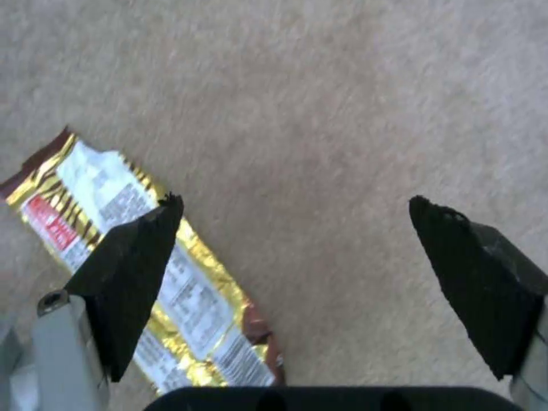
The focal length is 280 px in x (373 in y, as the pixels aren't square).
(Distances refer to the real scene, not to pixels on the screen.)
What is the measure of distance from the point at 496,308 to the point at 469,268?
1.2cm

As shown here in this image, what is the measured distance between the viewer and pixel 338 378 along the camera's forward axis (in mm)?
204

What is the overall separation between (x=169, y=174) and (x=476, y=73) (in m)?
0.272

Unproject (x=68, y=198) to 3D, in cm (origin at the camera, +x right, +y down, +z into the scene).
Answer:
(-13.0, -0.4, 17.5)

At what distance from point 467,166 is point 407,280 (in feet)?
0.312

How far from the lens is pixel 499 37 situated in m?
0.257

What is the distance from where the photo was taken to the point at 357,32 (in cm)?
23.6

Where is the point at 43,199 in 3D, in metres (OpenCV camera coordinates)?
(-0.146, -0.003, 0.175)

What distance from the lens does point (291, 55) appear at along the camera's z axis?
0.224 metres

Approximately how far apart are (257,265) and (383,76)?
0.159 metres

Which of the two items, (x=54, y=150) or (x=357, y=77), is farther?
(x=357, y=77)

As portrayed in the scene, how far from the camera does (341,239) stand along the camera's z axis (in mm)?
215

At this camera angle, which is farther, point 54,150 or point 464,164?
point 464,164

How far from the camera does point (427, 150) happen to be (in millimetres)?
235

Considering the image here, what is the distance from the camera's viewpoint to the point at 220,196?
0.663 feet

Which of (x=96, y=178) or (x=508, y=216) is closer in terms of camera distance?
(x=96, y=178)

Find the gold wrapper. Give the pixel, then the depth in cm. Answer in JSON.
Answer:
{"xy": [191, 297], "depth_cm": 18.7}

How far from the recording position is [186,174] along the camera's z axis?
0.200 metres
